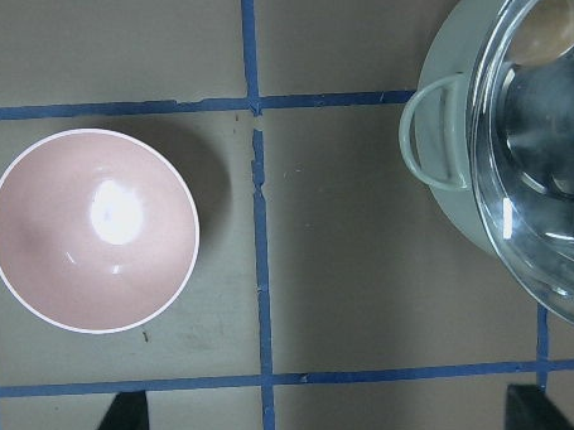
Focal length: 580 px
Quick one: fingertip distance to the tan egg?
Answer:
Around 334 mm, I'd say.
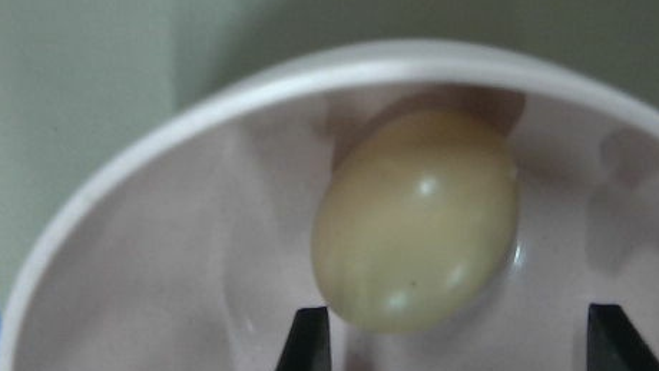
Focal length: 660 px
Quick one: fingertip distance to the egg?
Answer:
Around 39 mm, I'd say.
